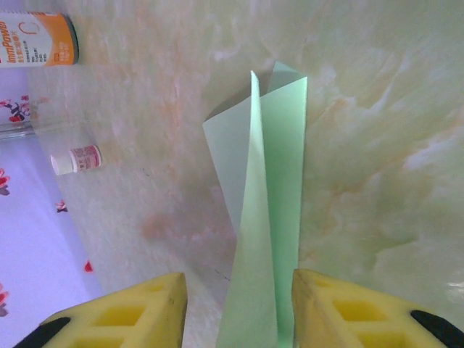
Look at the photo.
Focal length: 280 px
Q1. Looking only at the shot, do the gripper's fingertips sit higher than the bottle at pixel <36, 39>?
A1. No.

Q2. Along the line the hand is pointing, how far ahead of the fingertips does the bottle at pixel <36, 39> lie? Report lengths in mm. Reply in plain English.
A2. To be level with the bottle at pixel <36, 39>, the gripper must still advance 241 millimetres.

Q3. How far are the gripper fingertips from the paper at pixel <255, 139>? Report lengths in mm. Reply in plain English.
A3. The distance separating the paper at pixel <255, 139> from the fingertips is 68 millimetres.

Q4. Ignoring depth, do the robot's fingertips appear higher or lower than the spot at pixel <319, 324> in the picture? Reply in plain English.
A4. The robot's fingertips are higher in the picture.

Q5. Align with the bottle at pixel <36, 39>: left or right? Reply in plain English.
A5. To center on the bottle at pixel <36, 39>, the arm must translate left.

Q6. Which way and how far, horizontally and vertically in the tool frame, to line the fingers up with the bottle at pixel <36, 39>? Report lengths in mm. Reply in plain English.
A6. Aligning the claw with the bottle at pixel <36, 39> in gripper coordinates takes 200 millimetres to the left and 78 millimetres up.

